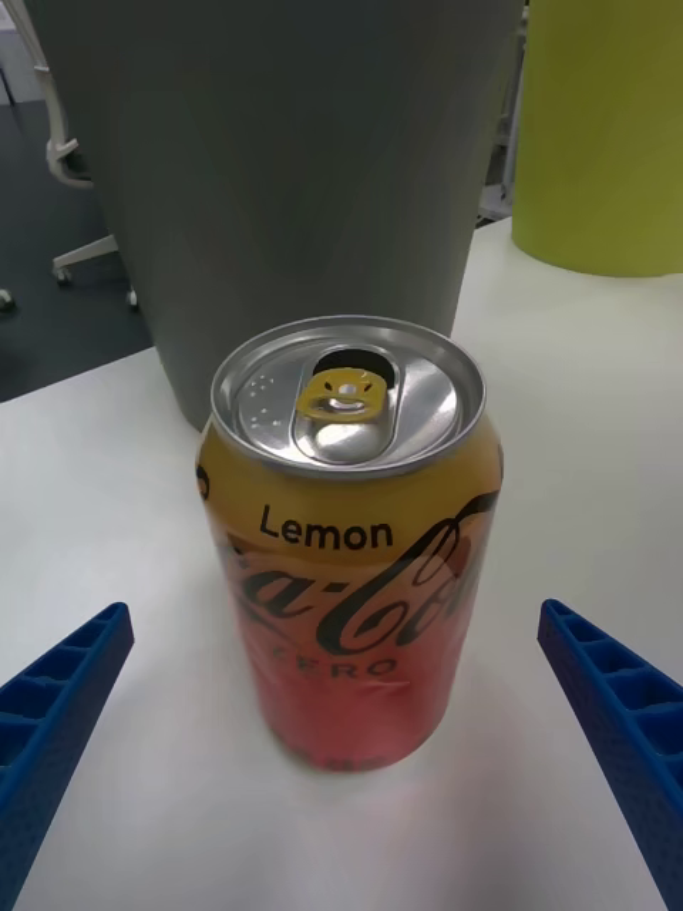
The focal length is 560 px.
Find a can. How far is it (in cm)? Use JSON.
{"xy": [349, 507], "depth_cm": 9.5}
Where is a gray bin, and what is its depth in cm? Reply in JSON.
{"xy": [228, 172], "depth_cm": 18.3}
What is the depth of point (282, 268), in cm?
20.8
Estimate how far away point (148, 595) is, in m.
0.219
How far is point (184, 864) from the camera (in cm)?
15.0
